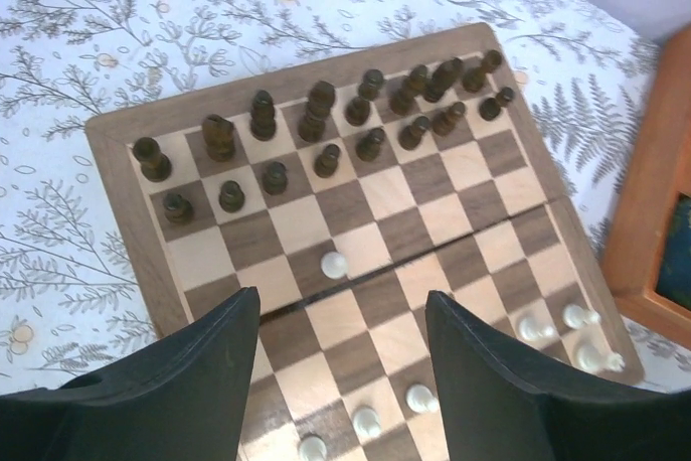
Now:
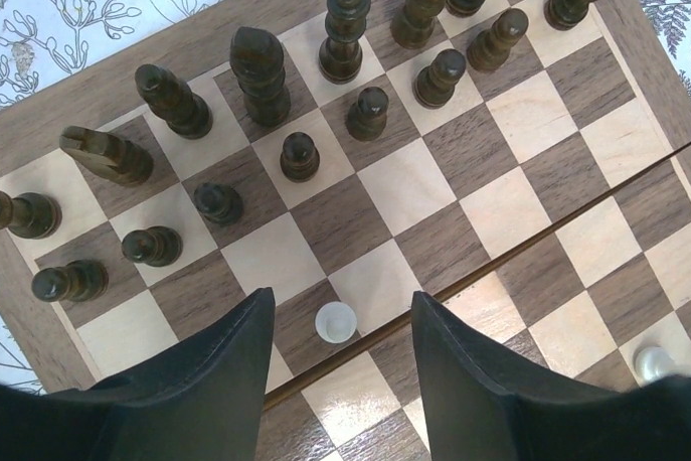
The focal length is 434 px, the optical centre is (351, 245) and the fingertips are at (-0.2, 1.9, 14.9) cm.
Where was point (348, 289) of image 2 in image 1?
[344, 247]
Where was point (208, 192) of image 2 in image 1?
[276, 166]
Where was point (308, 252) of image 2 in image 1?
[322, 220]
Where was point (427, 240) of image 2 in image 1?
[396, 226]
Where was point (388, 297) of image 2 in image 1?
[368, 257]
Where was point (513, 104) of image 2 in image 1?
[455, 156]
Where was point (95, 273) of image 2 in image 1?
[189, 208]
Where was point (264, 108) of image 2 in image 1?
[314, 129]
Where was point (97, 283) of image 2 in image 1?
[189, 214]
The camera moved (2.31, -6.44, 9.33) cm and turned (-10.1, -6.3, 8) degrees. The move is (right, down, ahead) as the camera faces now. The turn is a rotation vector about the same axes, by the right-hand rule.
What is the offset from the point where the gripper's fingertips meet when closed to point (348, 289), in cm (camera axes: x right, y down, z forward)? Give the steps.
Same point in image 1: (344, 247)
Lens distortion: small
Without the rotation = (344, 247) rotated by (10.1, 6.3, -8) degrees = (387, 167)
Shift in y = 167 − 289 = -122 px
Pixels from centre = 167 − 245 = -78 px
Depth = (focal length × move down − pixels from centre × move ahead) / shift = (434 × (-6.44) − (-78) × 9.33) / (-122) = (-2794.96 − (-727.74)) / (-122) = -2067.22 / (-122) = 16.9 cm
Right of the camera = (x − centre x) × depth / focal length = (348 − 351) × 16.9 / 434 = -0.1 cm
Down from the camera = (y − centre y) × depth / focal length = (289 − 245) × 16.9 / 434 = 1.7 cm
From the fingertips = (right, down, depth) − fingertips = (-0.1, 1.7, 16.9) − (-0.2, 1.9, 14.9) = (0.1, -0.2, 2.0) cm
Would the fingertips close on that exact spot? maybe
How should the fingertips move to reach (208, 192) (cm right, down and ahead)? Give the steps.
Same point in image 1: (276, 166)
Lens distortion: small
Without the rotation = (276, 166) rotated by (10.1, 6.3, -8) degrees = (306, 94)
Shift in x = 306 − 208 = 98 px
Pixels from centre = 306 − 351 = -45 px
Depth = (focal length × move right − pixels from centre × move ahead) / shift = (434 × 2.31 − (-45) × 9.33) / 98 = (1002.54 − (-419.85)) / 98 = 1422.39 / 98 = 14.5 cm
Right of the camera = (x − centre x) × depth / focal length = (208 − 351) × 14.5 / 434 = -4.8 cm
Down from the camera = (y − centre y) × depth / focal length = (192 − 245) × 14.5 / 434 = -1.8 cm
From the fingertips = (right, down, depth) − fingertips = (-4.8, -1.8, 14.5) − (-0.2, 1.9, 14.9) = (-4.6, -3.7, -0.4) cm
Would the fingertips close on that exact spot? no
